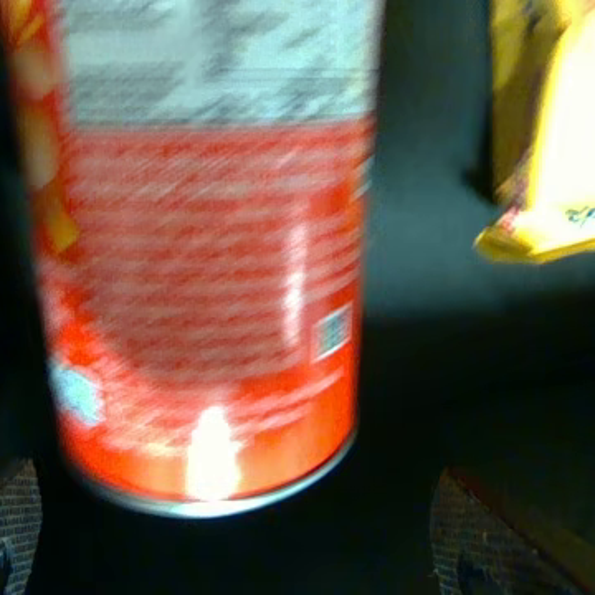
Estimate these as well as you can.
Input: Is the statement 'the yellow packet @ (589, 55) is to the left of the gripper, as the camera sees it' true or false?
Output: false
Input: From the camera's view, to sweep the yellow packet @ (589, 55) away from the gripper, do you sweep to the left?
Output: no
